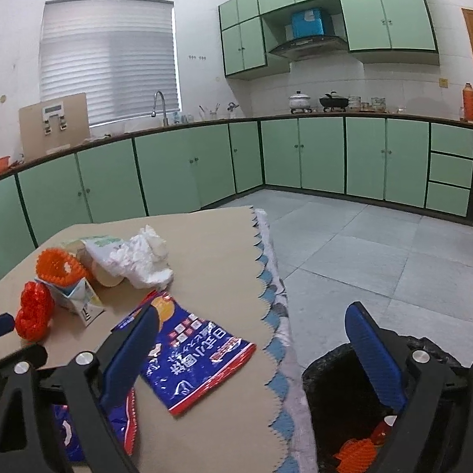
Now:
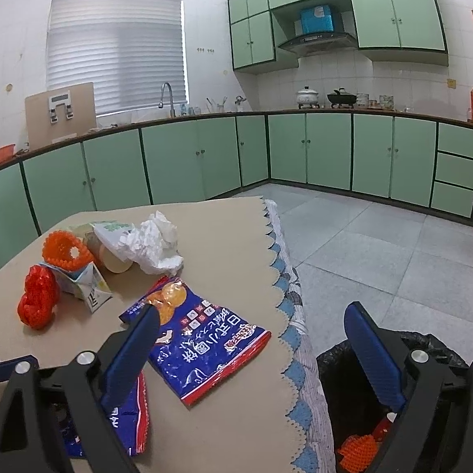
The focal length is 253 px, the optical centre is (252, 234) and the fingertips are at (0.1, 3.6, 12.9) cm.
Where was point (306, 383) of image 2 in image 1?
[289, 394]
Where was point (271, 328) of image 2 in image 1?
[255, 341]
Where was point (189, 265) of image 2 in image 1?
[178, 277]
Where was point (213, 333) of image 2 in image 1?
[199, 346]
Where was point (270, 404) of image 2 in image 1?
[253, 415]
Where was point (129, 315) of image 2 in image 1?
[120, 329]
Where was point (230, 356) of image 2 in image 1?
[216, 368]
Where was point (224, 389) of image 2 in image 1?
[210, 400]
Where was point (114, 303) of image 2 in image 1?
[107, 317]
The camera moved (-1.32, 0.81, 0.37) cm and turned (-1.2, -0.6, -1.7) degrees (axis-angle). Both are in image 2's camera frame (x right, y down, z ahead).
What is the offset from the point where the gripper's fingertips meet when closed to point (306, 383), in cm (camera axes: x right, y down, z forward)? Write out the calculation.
In image 1: (289, 394)
Lens distortion: too large to triangulate
Depth ≈ 15.8 cm
Right of the camera ≈ 3.9 cm
Down from the camera ≈ 10.8 cm
From the fingertips = (right, down, depth) - fingertips = (3.9, 10.8, 15.8) - (0.1, 3.6, 12.9) = (3.8, 7.2, 2.9) cm
Between the fingers? no
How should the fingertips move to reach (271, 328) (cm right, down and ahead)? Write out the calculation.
In image 1: (255, 341)
Lens distortion: small
With the camera's turn undone = (255, 341) rotated by (1.2, 0.6, 1.7) degrees = (255, 335)
Disparity in x = 255 - 271 = -16 px
Pixels from centre = 255 - 252 = 3 px
Depth = (focal length * move right - pixels from centre * move ahead) / disparity = (253 * (-1.32) - 3 * 0.37) / (-16) = (-333.96 - 1.11) / (-16) = -335.07 / (-16) = 20.9 cm
Right of the camera ≈ 1.6 cm
Down from the camera ≈ 8.2 cm
From the fingertips = (right, down, depth) - fingertips = (1.6, 8.2, 20.9) - (0.1, 3.6, 12.9) = (1.5, 4.6, 8.0) cm
Between the fingers? no
